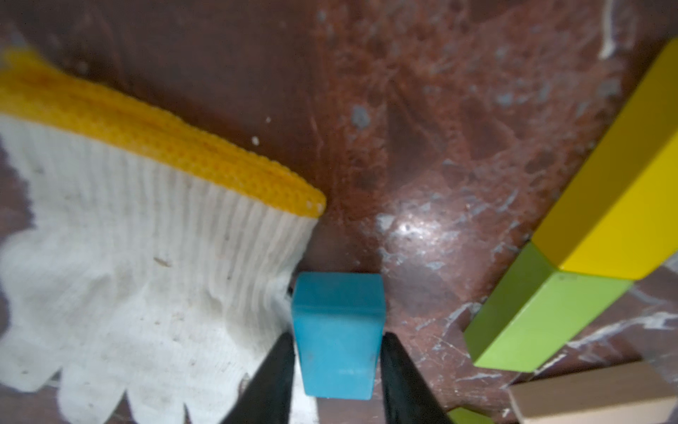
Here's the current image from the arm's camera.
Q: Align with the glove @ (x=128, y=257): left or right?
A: Left, judging by the image.
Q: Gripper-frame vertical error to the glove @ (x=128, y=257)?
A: Roughly 4 cm up.
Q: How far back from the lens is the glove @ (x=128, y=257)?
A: About 7 cm.
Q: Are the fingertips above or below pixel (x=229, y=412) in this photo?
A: The fingertips appear above pixel (x=229, y=412) in the photo.
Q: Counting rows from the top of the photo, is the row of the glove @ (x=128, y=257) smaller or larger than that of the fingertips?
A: The row number is smaller for the glove @ (x=128, y=257).
